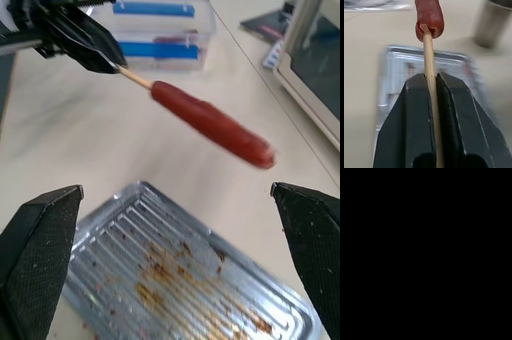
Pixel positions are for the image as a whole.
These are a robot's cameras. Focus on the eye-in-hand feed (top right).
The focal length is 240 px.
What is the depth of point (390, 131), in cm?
6.6
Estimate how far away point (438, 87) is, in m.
0.090
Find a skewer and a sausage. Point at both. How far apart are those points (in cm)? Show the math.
Skewer: at (430, 62), depth ≈ 10.1 cm
Sausage: at (428, 5), depth ≈ 13.1 cm
Gap in the image plane ≈ 3.2 cm
Depth gap = 13.1 − 10.1 = 3.0 cm
Total distance = √(gap in the image plane² + depth gap²) = √(3.2² + 3.0²) = 4.4 cm
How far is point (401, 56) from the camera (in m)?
0.333
